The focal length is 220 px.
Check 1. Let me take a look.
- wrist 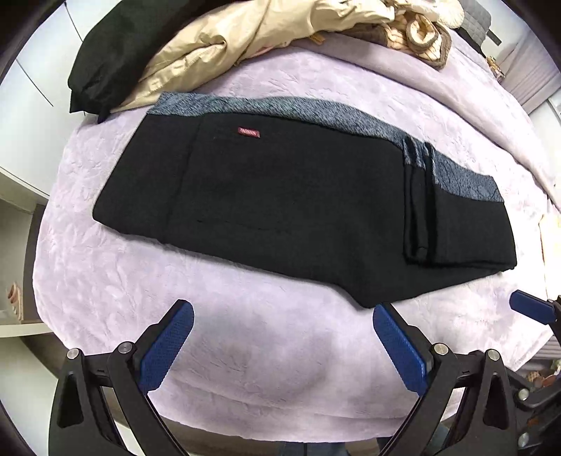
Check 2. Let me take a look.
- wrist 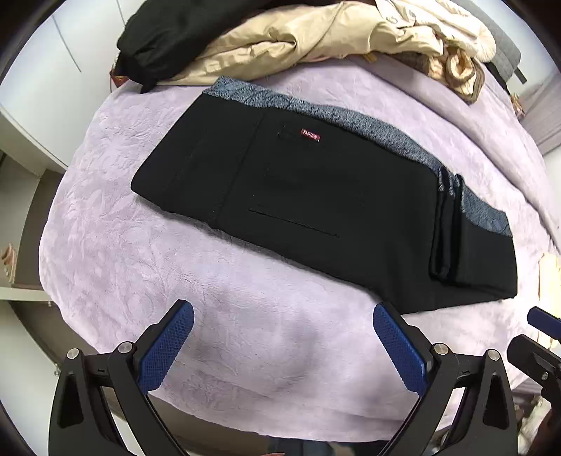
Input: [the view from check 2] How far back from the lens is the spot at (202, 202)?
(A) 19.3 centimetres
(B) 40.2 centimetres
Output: A
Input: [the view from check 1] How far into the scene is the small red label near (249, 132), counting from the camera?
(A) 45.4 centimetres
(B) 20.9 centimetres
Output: B
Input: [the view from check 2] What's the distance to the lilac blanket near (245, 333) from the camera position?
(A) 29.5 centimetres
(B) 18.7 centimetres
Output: B
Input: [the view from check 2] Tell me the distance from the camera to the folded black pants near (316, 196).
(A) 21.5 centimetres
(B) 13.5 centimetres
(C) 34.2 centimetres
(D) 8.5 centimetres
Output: A
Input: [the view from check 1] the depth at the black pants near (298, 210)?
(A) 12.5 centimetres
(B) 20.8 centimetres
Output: B
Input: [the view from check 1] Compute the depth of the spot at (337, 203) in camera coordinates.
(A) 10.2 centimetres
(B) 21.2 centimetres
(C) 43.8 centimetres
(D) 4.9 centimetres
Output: B
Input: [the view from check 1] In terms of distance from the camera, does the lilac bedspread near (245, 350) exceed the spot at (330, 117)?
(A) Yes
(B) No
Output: B
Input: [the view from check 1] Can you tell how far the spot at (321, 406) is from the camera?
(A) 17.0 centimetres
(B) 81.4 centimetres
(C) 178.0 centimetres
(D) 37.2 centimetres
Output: A
